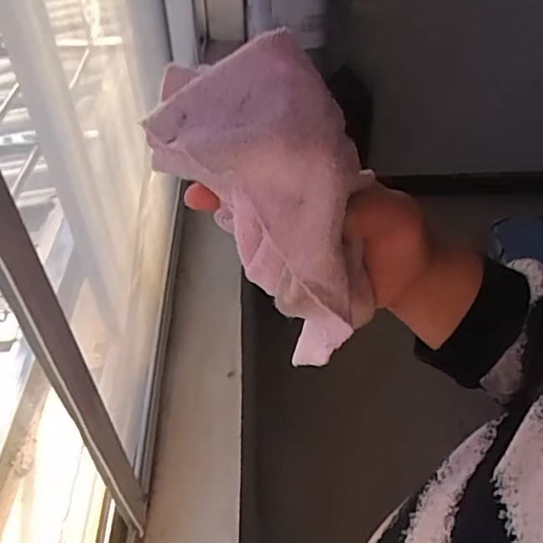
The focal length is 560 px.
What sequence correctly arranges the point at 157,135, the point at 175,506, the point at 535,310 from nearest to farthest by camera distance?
1. the point at 157,135
2. the point at 535,310
3. the point at 175,506

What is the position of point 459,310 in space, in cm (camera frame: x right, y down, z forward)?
(11.7, 2.4, 34.5)

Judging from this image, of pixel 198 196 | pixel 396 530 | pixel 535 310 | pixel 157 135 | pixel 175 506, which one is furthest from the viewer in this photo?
pixel 175 506

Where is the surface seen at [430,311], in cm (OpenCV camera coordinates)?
(9.9, 2.5, 34.5)

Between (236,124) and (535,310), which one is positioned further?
(535,310)

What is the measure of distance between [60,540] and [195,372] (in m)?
0.217

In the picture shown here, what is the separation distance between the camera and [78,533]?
51.6cm

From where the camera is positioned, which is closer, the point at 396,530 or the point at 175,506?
the point at 396,530

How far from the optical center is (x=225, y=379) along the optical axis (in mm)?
653

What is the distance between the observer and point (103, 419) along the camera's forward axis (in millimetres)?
396

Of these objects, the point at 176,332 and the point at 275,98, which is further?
the point at 176,332

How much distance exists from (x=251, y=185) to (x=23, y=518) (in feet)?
1.525

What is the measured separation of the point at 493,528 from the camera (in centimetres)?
19.2

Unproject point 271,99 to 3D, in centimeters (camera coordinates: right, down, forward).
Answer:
(0.0, -7.2, 23.2)

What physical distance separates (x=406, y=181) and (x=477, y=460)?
223.7 centimetres

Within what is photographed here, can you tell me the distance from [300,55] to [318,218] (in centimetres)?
7.2

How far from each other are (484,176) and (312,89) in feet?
7.349

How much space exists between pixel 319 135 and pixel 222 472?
1.440 feet

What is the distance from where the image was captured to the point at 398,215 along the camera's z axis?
0.273 meters

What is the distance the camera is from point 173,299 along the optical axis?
72.5cm

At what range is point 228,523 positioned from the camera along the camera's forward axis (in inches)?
20.89

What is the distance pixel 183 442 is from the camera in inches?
23.40

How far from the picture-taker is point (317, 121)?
0.771 feet
